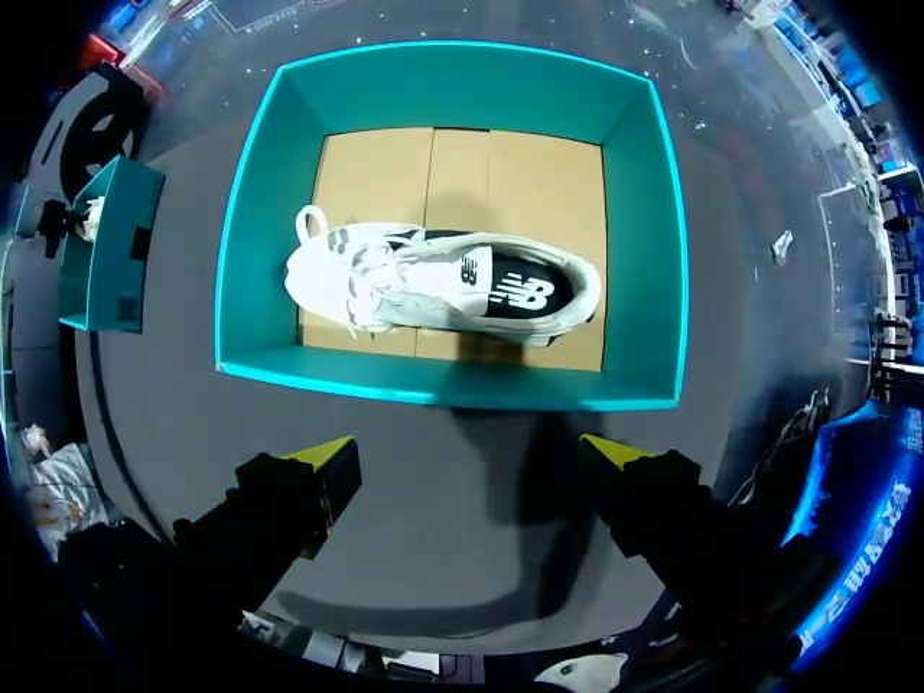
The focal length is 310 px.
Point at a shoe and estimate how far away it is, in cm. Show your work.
Pixel: (373, 277)
Edges: (436, 327), (451, 232)
Apparent size = √((451 - 436)² + (327 - 232)²) = 96 px
Physical size ≈ 7.5 cm
Distance from the camera = focal length · physical size / apparent size = 310 · 7.5 / 96 = 24.2 cm
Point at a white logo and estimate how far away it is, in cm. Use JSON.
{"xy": [527, 295], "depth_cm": 27.3}
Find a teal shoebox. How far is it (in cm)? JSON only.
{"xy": [435, 83], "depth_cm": 23.1}
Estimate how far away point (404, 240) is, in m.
0.233
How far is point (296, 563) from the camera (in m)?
0.331
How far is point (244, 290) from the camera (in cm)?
21.5
